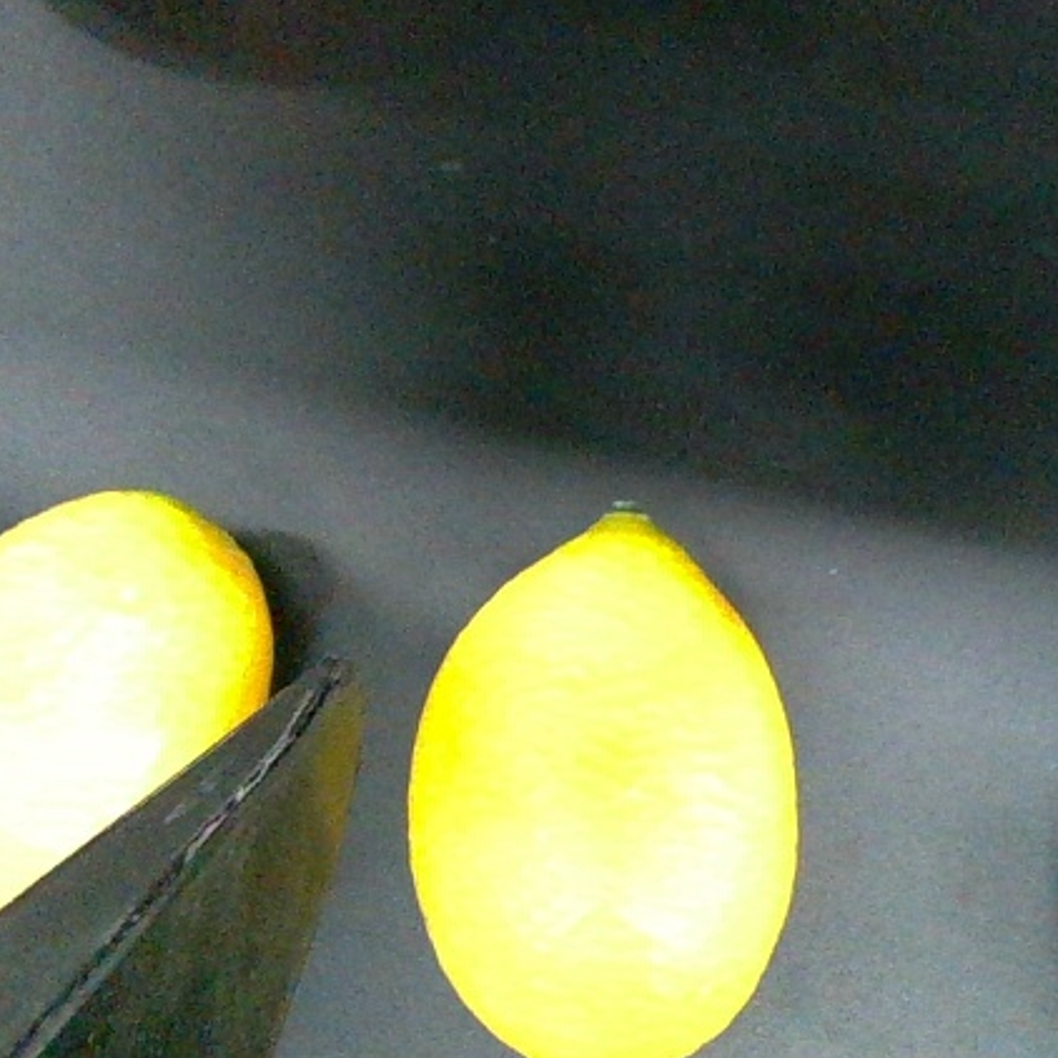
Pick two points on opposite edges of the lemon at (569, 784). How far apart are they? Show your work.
Physical size ≈ 6.3 cm
Endpoints: (409, 784), (793, 784)
Apparent size = 793 - 409 = 384 px
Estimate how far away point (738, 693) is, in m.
0.163
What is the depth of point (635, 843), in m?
0.149
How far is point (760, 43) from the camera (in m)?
0.220
